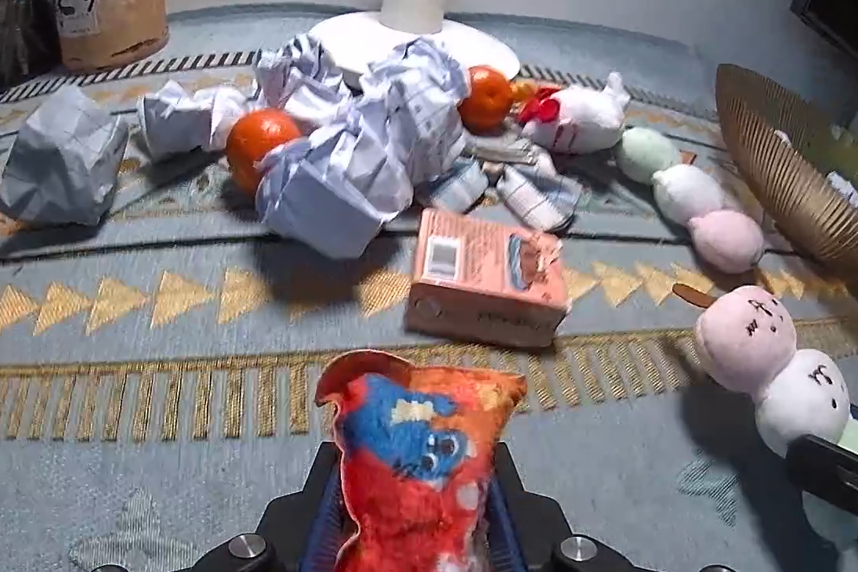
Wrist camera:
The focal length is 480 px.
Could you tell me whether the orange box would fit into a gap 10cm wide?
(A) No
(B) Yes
B
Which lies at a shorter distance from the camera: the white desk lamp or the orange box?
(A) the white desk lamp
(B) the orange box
B
